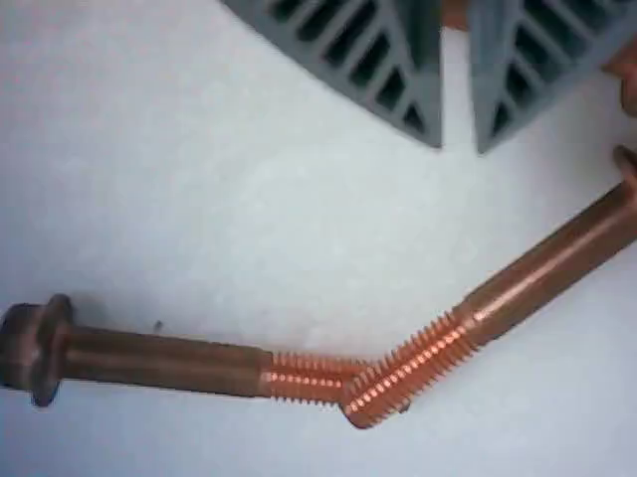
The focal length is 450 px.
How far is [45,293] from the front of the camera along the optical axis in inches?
6.62

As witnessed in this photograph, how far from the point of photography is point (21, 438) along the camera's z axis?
5.98 inches

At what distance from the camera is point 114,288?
0.555ft

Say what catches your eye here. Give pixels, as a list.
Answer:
- headed bolt (150, 352)

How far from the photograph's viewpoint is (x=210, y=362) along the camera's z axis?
0.15 metres

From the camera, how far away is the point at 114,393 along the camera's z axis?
0.516 ft

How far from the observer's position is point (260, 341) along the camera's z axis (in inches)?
6.50

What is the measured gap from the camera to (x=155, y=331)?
165 mm

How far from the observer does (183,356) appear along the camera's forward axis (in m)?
0.15
